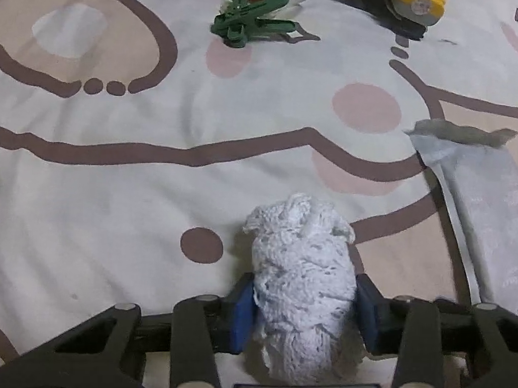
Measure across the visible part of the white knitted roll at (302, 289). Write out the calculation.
True size ≈ 3.7 cm
Edges: (254, 295), (356, 283)
Apparent size = √((356 − 254)² + (295 − 283)²) = 103 px
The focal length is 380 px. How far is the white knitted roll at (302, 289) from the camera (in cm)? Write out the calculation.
Distance = focal length × true size / apparent size = 380 × 3.7 / 103 = 13.7 cm
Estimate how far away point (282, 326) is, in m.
0.122
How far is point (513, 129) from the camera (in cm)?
26.1
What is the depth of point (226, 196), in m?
0.184
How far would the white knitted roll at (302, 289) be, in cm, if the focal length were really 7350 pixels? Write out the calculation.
Distance = focal length × true size / apparent size = 7350 × 3.7 / 103 = 264.0 cm
